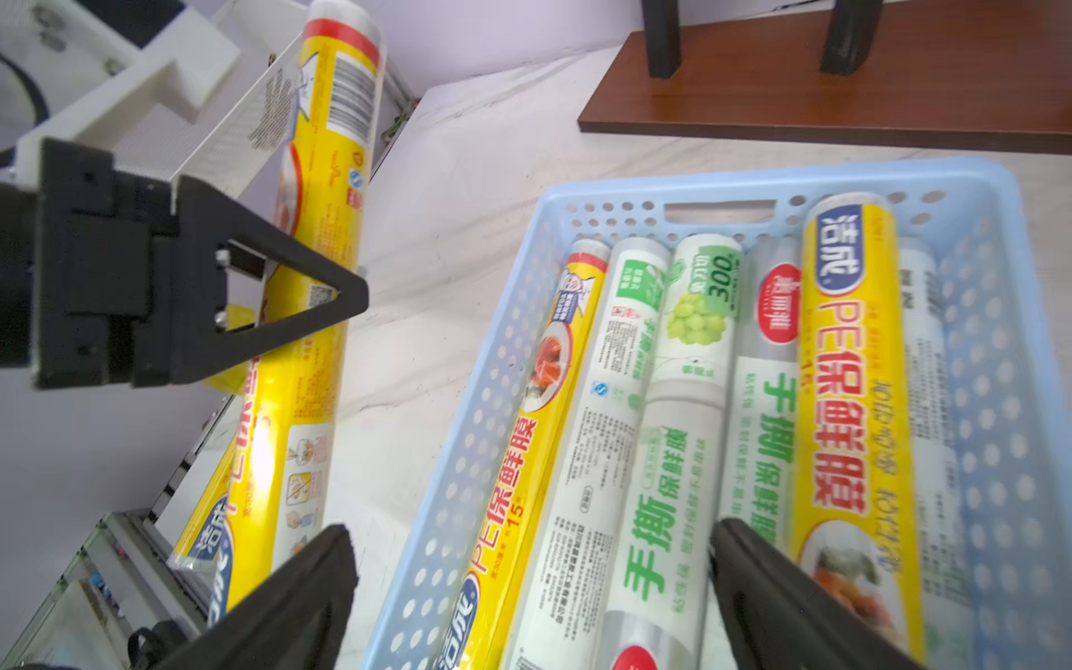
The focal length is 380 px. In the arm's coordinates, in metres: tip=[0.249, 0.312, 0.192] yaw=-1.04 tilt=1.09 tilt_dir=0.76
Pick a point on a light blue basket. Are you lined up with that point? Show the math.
Light blue basket: pixel (955, 199)
Spot straight below the gripper: (628, 569)
Error right in the image ≈ 0.194 m
Error up in the image ≈ 0.153 m
Image right, in the arm's axes = (cos(yaw), sin(yaw)) = (cos(-1.04), sin(-1.04)) = (0.506, -0.862)
Image up, in the arm's axes = (-sin(yaw), cos(yaw)) = (0.862, 0.506)
Move = error right × image right + error up × image up = 0.194 × (0.506, -0.862) + 0.153 × (0.862, 0.506) = (0.230, -0.090) m
Target = tip + move = (0.249, 0.312) + (0.230, -0.090) = (0.479, 0.222) m
Length of the move = √(0.230² + (-0.090)²) = 0.247 m
Lined up (within 0.02 m)? 0.247 ≥ 0.02, so no
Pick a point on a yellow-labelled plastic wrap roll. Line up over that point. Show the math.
Yellow-labelled plastic wrap roll: pixel (854, 545)
Spot straight below the gripper: (628, 569)
Error right in the image ≈ 0.091 m
Error up in the image ≈ 0.006 m
Image right, in the arm's axes = (cos(yaw), sin(yaw)) = (cos(-1.04), sin(-1.04)) = (0.506, -0.862)
Image up, in the arm's axes = (-sin(yaw), cos(yaw)) = (0.862, 0.506)
Move = error right × image right + error up × image up = 0.091 × (0.506, -0.862) + 0.006 × (0.862, 0.506) = (0.051, -0.075) m
Target = tip + move = (0.249, 0.312) + (0.051, -0.075) = (0.300, 0.237) m
Length of the move = √(0.051² + (-0.075)²) = 0.091 m
Lined up already (within 0.02 m)? 0.091 ≥ 0.02, so no
